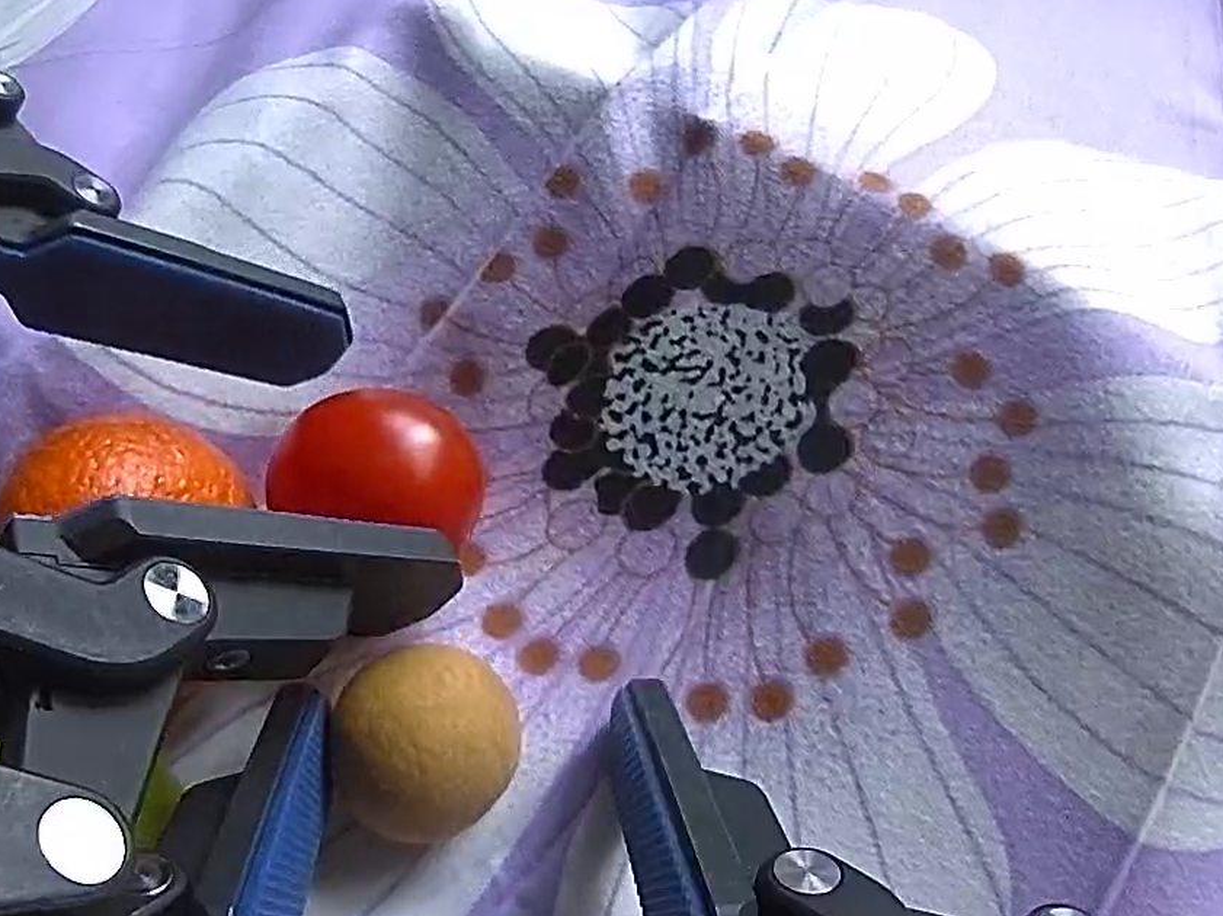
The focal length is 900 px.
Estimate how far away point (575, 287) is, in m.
0.144
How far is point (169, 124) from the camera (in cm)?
19.2
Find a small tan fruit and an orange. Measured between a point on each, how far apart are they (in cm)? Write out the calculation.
Small tan fruit: pixel (429, 733), depth ≈ 11.0 cm
Orange: pixel (99, 457), depth ≈ 11.5 cm
Offset in the image plane ≈ 5.8 cm
Depth offset = 11.5 - 11.0 = 0.5 cm
Straight-line distance = √(offset in the image plane² + depth offset²) = √(5.8² + 0.5²) = 5.8 cm
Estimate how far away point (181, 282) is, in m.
0.116
